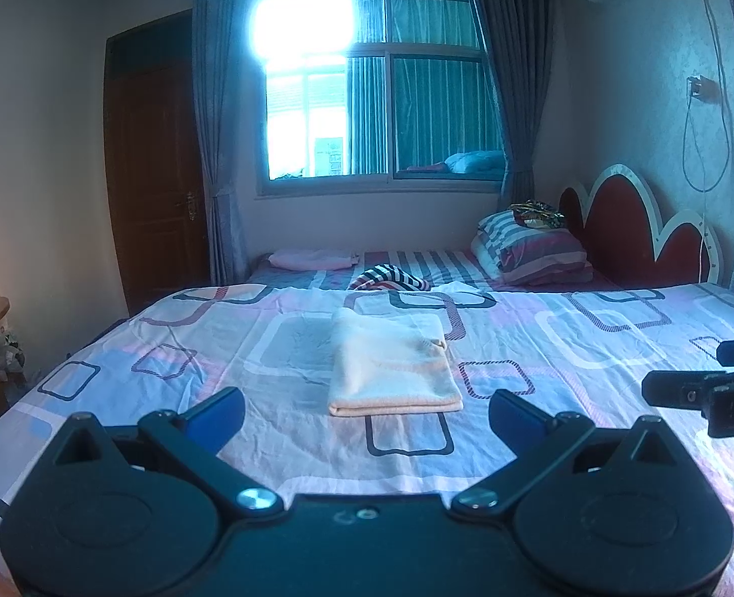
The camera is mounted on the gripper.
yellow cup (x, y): No yellow cup in this image
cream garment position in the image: (x=391, y=363)
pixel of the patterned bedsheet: (x=580, y=343)
